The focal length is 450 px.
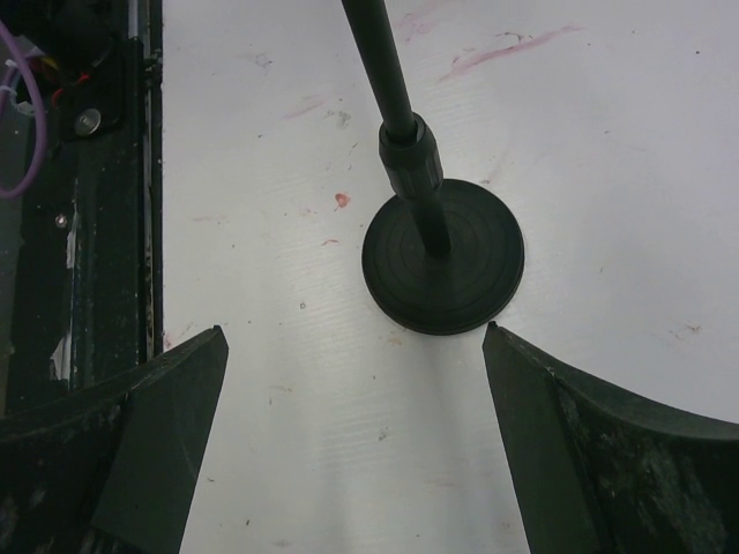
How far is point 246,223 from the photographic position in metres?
0.363

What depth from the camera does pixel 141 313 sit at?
1.196 feet

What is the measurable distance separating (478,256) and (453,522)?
0.163 metres

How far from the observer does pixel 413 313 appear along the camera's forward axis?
0.299 meters

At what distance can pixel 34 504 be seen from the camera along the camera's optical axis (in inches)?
2.57

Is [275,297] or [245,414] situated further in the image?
[275,297]

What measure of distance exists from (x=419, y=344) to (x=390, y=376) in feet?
0.094

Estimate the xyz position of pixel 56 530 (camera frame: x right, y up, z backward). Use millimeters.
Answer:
(-50, -39, -71)

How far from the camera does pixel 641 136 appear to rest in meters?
0.308

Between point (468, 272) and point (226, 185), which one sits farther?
point (226, 185)

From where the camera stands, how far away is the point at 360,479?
0.286m

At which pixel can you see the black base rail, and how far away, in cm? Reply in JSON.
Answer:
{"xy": [69, 173], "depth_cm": 42.3}

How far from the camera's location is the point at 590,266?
0.291 meters

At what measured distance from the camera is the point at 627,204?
0.973 ft

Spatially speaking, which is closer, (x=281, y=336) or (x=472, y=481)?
(x=472, y=481)

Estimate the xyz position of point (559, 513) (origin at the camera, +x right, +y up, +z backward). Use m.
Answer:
(0.038, -0.048, -0.092)

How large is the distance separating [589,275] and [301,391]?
0.674 ft

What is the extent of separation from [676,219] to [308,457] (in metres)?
0.283
